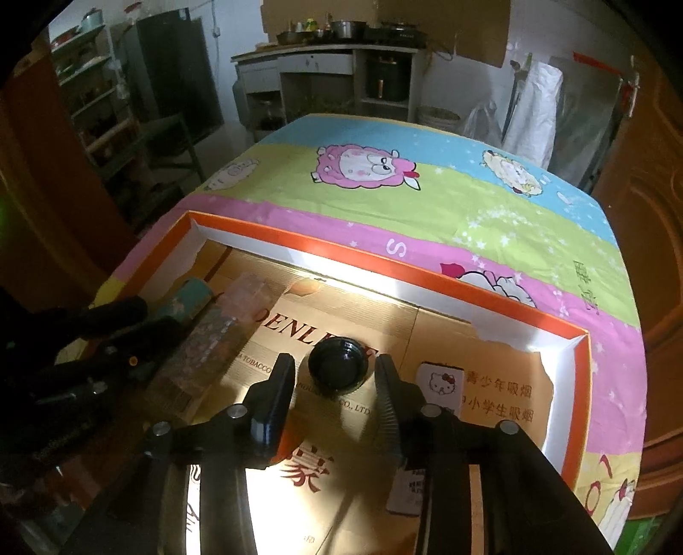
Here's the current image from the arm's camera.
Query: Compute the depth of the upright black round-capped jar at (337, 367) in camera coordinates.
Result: Approx. 13.0 cm
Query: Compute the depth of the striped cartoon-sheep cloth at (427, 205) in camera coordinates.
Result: Approx. 21.8 cm
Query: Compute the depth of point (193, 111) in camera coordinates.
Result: Approx. 180.8 cm
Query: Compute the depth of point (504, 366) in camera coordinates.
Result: Approx. 13.0 cm
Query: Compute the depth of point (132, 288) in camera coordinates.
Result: Approx. 14.9 cm
